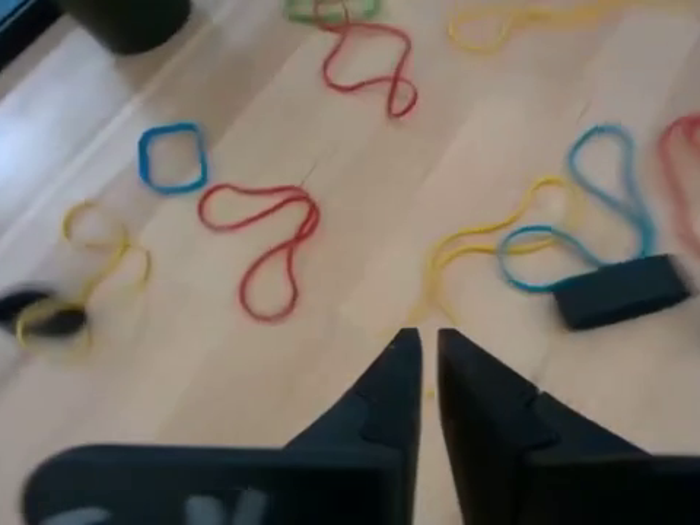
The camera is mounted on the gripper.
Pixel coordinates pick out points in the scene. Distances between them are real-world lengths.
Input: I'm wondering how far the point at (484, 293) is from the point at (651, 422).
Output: The actual distance between the point at (651, 422) and the point at (484, 293) is close to 88 mm.
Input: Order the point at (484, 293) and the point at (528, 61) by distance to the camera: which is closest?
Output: Of the two, the point at (484, 293) and the point at (528, 61), the one nearest the camera is the point at (484, 293).
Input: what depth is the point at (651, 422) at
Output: Measured from the camera, the point at (651, 422) is 191 mm away.
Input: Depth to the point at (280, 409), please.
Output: Along the camera's viewing axis, the point at (280, 409) is 229 mm out.
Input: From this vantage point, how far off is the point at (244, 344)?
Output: In this image, the depth of the point at (244, 344) is roughly 248 mm.
